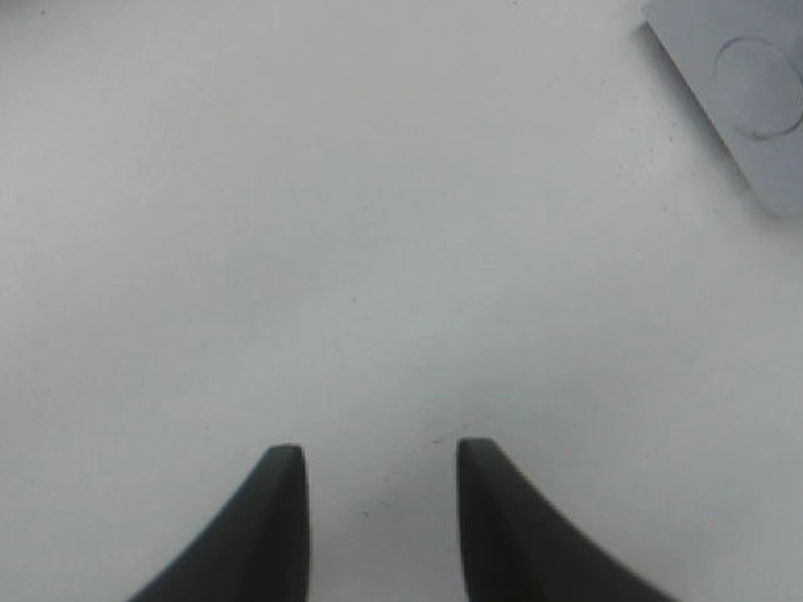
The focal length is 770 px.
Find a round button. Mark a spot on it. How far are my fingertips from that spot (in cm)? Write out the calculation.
Where the fingertips would meet: pixel (374, 496), depth ≈ 12.0 cm
Round button: pixel (760, 87), depth ≈ 24.3 cm
Forward = object depth - fingertip depth = 24.3 - 12.0 = 12.3 cm
Right of the fingertips ≈ 12.0 cm
Down from the fingertips ≈ -9.6 cm
Total distance = √(forward² + right² + down²) = √(12.3² + 12.0² + (-9.6)²) = 19.7 cm
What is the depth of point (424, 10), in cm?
27.3
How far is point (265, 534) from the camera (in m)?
0.089
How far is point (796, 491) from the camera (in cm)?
31.6
